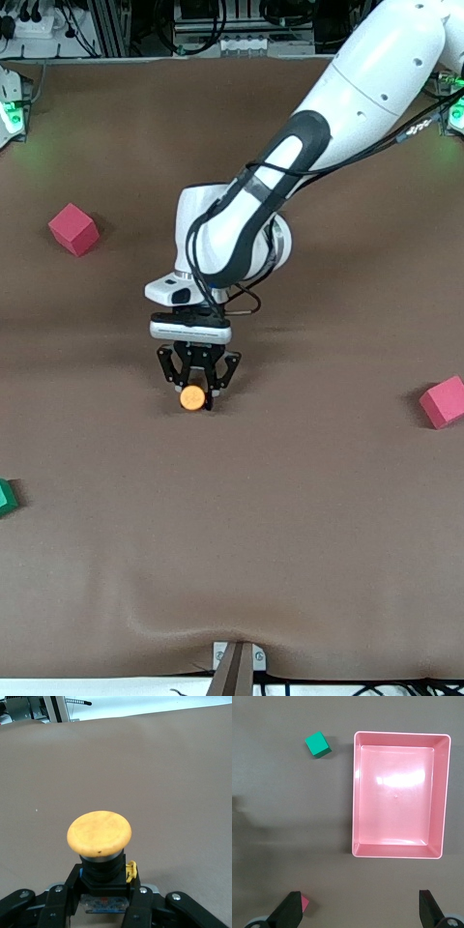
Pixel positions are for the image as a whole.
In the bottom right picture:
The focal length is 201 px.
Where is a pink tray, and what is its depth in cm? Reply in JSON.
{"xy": [357, 795], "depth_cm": 57.7}
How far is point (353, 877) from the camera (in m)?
0.646
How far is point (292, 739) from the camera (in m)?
0.583
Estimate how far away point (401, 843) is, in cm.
63.1
